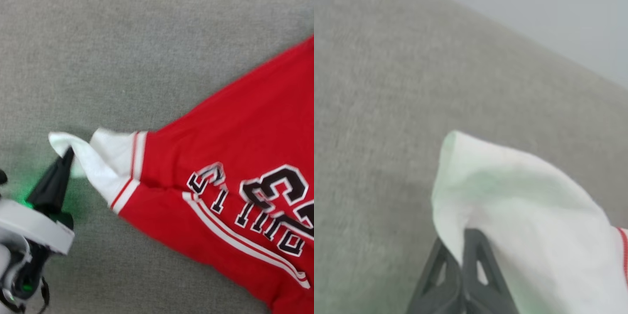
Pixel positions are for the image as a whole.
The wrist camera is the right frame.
pixel column 321, row 313 camera distance ... 9 centimetres
farther from camera (pixel column 529, row 124 vs pixel column 347, row 127) ... Pixel column 529, row 124
pixel column 609, row 199 distance from viewpoint ... 18 centimetres
